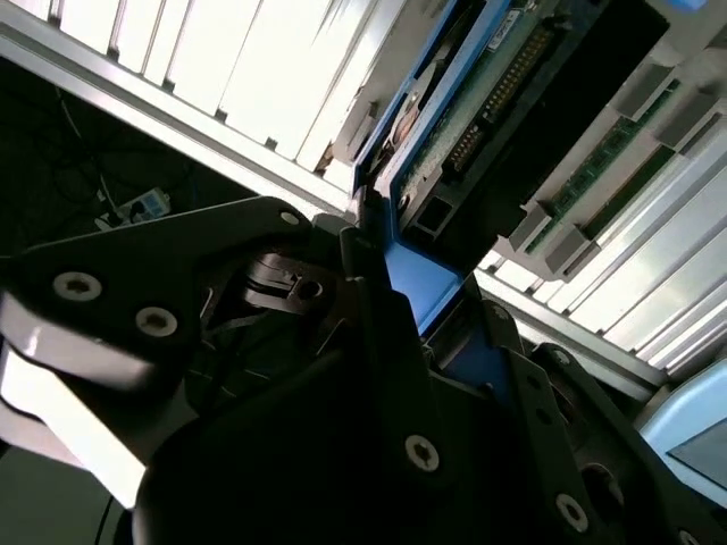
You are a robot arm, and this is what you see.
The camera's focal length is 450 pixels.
From the camera, how far is point column 570, row 291 (centimetres)?

37.2 centimeters

What distance separates point column 695, row 217 from the camera (centimetres)?

33.4 centimeters

Work out how far point column 289, row 300 is from the camera's viewpoint. [centimetres]

10.8 centimeters

Which is closer to where the photo was taken from, point column 645, row 394 or point column 32, row 47?

Point column 32, row 47

